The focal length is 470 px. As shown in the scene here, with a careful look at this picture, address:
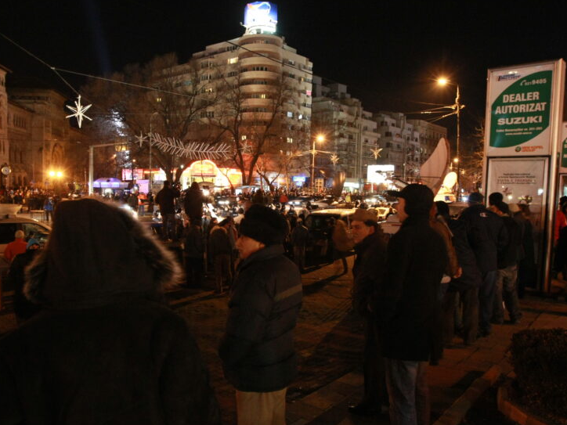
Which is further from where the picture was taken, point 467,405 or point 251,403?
point 467,405

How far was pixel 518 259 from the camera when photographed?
7864mm

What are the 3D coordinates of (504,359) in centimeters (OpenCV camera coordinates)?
(280, 188, 619)

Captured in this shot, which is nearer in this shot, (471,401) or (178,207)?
(471,401)

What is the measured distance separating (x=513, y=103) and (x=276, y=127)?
34.4m

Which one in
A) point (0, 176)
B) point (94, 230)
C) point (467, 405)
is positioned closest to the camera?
point (94, 230)

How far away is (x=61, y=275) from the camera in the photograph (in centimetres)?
148

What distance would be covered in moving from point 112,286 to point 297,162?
63322mm

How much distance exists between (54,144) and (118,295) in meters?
86.1

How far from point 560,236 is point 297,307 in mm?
7180

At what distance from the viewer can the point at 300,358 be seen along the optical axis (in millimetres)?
6363

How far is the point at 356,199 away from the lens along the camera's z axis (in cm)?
4015

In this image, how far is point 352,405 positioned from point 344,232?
5439 mm

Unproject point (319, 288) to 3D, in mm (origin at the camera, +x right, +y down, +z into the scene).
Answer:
(867, 1838, 11487)

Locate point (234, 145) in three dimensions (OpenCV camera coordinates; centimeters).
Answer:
(-334, -455, 3201)

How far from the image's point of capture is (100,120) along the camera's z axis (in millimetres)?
45967

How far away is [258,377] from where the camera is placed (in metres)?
2.94

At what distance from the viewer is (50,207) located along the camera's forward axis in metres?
25.3

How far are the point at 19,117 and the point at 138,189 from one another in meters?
42.6

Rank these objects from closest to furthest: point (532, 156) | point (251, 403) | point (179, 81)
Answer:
1. point (251, 403)
2. point (532, 156)
3. point (179, 81)

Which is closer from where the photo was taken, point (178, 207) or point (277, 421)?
point (277, 421)

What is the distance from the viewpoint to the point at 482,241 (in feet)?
22.6

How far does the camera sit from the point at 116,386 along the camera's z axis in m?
1.43
